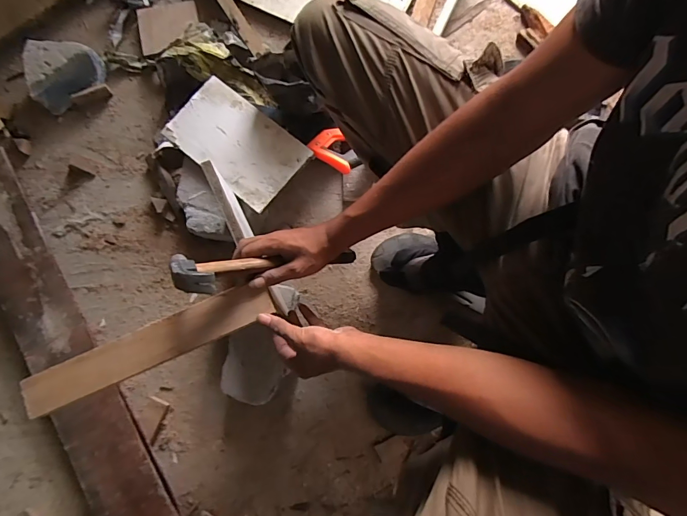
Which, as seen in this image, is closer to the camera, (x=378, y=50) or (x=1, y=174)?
(x=378, y=50)

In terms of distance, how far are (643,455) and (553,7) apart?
1028 mm

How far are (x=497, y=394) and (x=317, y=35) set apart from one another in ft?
1.475

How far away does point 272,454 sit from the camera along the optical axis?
68.8cm

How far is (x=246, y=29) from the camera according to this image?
32.38 inches

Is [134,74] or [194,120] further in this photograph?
[134,74]

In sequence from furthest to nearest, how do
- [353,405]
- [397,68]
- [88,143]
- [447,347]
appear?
[88,143] → [353,405] → [397,68] → [447,347]

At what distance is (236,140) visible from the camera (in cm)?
71.9

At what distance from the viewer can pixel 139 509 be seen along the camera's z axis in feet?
2.079

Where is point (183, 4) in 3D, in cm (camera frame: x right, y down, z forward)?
(-34.7, -54.9, 84.9)

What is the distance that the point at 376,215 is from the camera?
0.467 metres

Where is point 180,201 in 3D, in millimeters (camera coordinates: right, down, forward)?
(-301, -104, 722)

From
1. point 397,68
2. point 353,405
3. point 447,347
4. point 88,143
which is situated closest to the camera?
point 447,347

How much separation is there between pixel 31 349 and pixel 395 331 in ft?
2.143

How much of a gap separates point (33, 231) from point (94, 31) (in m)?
0.465

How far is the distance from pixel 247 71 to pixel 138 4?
0.974ft

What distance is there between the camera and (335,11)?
48.3cm

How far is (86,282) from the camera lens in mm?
759

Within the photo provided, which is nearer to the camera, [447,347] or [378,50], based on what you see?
[447,347]

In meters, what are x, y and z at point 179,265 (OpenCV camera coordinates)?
(-0.193, 0.009, 0.460)

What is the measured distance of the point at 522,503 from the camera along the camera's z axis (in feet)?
1.052

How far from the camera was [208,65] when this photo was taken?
2.566 feet

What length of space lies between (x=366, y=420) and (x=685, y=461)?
1.748 feet
